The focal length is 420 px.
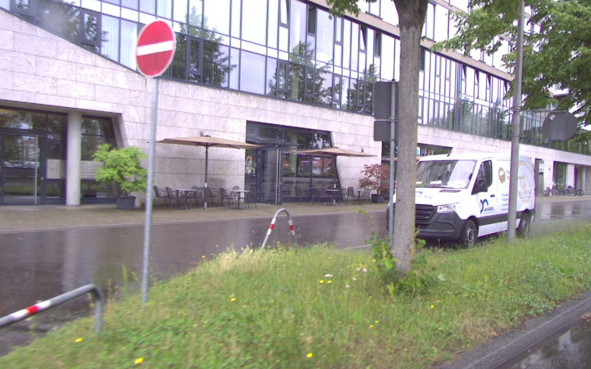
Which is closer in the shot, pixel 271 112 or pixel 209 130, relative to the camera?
pixel 209 130

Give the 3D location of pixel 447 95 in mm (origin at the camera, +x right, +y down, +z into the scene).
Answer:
(11121, -6256, 30383)

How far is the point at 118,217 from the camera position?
12625mm

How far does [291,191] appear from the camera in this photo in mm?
21853

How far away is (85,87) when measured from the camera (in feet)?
47.9

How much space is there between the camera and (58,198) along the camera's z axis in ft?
51.2

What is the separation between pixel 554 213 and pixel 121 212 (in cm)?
1995

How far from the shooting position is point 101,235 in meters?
9.73

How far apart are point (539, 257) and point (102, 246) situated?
813 cm

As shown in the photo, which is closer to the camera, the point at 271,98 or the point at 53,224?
the point at 53,224

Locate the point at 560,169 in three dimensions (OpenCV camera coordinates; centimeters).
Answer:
(2923, -155, 4602)

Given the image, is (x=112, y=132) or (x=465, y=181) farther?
(x=112, y=132)

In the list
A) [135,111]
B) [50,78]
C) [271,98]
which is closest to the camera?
[50,78]

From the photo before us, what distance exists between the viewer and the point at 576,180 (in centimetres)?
5467

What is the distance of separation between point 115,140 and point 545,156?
4075 centimetres

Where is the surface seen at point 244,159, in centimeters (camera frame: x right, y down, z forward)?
(-235, -108, 1893)

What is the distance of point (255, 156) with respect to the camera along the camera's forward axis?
20048 mm

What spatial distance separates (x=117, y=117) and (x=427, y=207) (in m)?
12.2

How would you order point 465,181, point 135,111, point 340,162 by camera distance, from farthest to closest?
point 340,162, point 135,111, point 465,181

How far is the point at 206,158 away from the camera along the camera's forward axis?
638 inches

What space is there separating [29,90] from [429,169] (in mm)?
12840

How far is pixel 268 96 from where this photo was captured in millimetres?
19857

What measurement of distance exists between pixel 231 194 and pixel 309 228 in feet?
23.9
